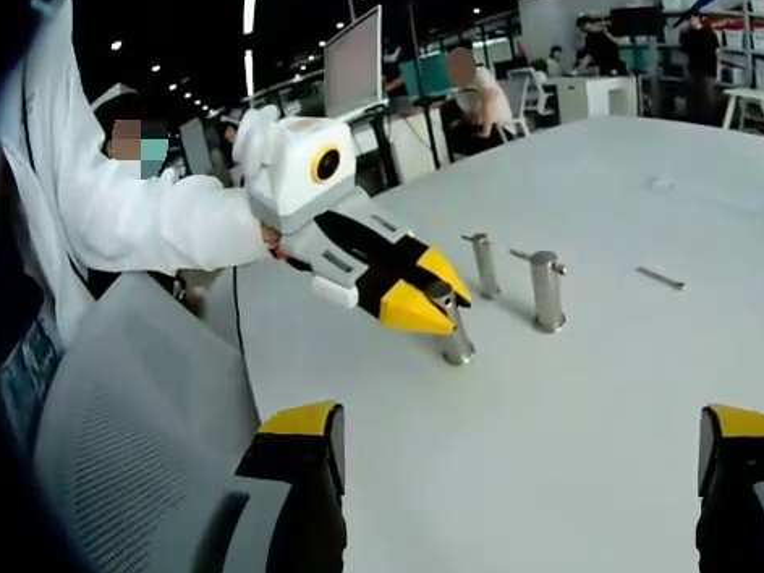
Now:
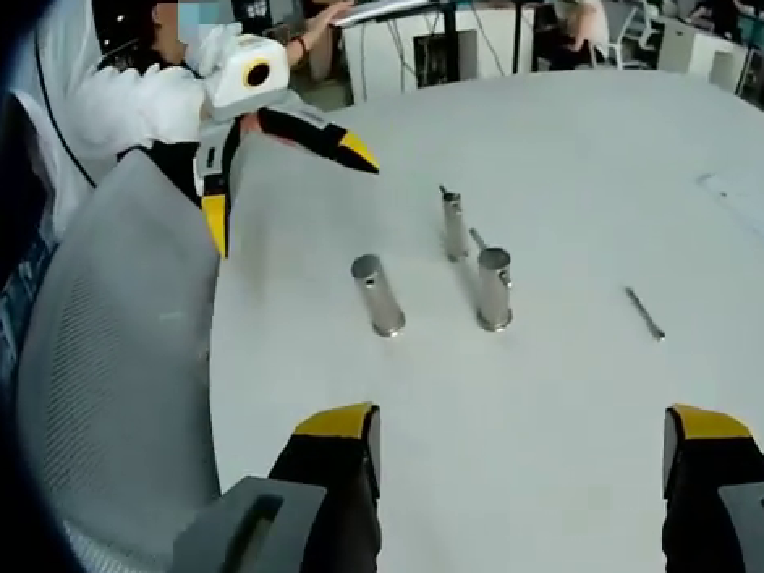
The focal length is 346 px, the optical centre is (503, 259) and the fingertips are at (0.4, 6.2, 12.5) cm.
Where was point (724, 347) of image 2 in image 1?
[731, 278]
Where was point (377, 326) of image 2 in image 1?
[451, 358]
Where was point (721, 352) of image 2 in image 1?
[730, 282]
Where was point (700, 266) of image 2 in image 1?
[682, 236]
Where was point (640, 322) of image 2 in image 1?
[661, 286]
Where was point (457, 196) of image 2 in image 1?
[483, 235]
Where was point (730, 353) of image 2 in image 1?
[738, 280]
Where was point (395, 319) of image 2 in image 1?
[466, 349]
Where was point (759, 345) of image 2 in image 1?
[756, 268]
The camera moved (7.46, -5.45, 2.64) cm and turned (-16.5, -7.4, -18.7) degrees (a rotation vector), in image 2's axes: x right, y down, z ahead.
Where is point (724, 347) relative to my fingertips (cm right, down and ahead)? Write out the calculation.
In image 1: (731, 278)
Lens distortion: significant, but it mostly cancels in the depth
Corrected for the turn = (731, 278) rotated by (16.5, 7.4, 18.7) degrees = (795, 264)
Shift in y = 264 − 347 = -83 px
Pixels from centre = 264 − 259 = 5 px
Depth = (focal length × move down − pixels from centre × move ahead) ÷ shift = (346 × (-5.45) − 5 × 2.64) ÷ (-83) = (-1885.7 − 13.2) ÷ (-83) = -1898.9 ÷ (-83) = 22.9 cm
Right of the camera ≈ 17.7 cm
Down from the camera ≈ 7.0 cm
Offset = (right, down, depth) − fingertips = (17.7, 7.0, 22.9) − (0.4, 6.2, 12.5) = (17.3, 0.8, 10.4) cm
Between the fingers? no
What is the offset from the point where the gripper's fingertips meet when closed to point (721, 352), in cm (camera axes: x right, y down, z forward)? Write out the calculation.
In image 1: (730, 282)
Lens distortion: significant, but it mostly cancels in the depth
Corrected for the turn = (730, 282) rotated by (16.5, 7.4, 18.7) degrees = (792, 267)
Shift in y = 267 − 352 = -85 px
Pixels from centre = 267 − 259 = 8 px
Depth = (focal length × move down − pixels from centre × move ahead) ÷ shift = (346 × (-5.45) − 8 × 2.64) ÷ (-85) = (-1885.7 − 21.12) ÷ (-85) = -1906.82 ÷ (-85) = 22.4 cm
Right of the camera ≈ 17.0 cm
Down from the camera ≈ 7.3 cm
Offset = (right, down, depth) − fingertips = (17.0, 7.3, 22.4) − (0.4, 6.2, 12.5) = (16.6, 1.1, 9.9) cm
Between the fingers? no
